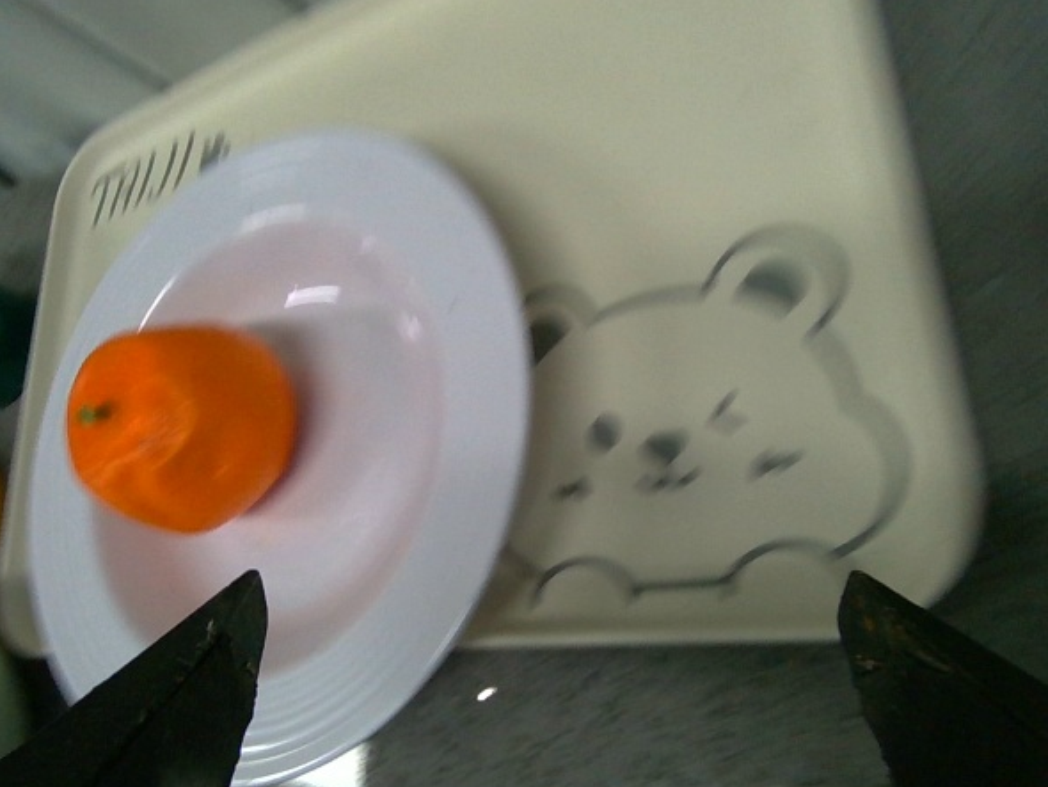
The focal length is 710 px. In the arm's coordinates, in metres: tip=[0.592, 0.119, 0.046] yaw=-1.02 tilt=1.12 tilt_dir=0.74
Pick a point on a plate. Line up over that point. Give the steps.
Plate: pixel (334, 244)
Spot straight below the gripper: (659, 731)
Error right in the image: about -0.092 m
Error up in the image: about 0.166 m
Image right, in the arm's axes = (cos(yaw), sin(yaw)) = (cos(-1.02), sin(-1.02)) = (0.523, -0.852)
Image up, in the arm's axes = (-sin(yaw), cos(yaw)) = (0.852, 0.523)
Move = error right * image right + error up * image up = -0.092 * (0.523, -0.852) + 0.166 * (0.852, 0.523) = (0.093, 0.165) m
Target = tip + move = (0.592, 0.119) + (0.093, 0.165) = (0.685, 0.284) m
Length of the move = sqrt(0.093^2 + 0.165^2) = 0.189 m
Already lined up (within 0.02 m)? 0.189 >= 0.02, so no
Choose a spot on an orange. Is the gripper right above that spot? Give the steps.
Orange: pixel (182, 414)
Spot straight below the gripper: (659, 731)
Error right in the image: about -0.127 m
Error up in the image: about 0.087 m
Image right, in the arm's axes = (cos(yaw), sin(yaw)) = (cos(-1.02), sin(-1.02)) = (0.523, -0.852)
Image up, in the arm's axes = (-sin(yaw), cos(yaw)) = (0.852, 0.523)
Move = error right * image right + error up * image up = -0.127 * (0.523, -0.852) + 0.087 * (0.852, 0.523) = (0.008, 0.154) m
Target = tip + move = (0.592, 0.119) + (0.008, 0.154) = (0.600, 0.273) m
Length of the move = sqrt(0.008^2 + 0.154^2) = 0.154 m
Lined up (within 0.02 m)? 0.154 >= 0.02, so no
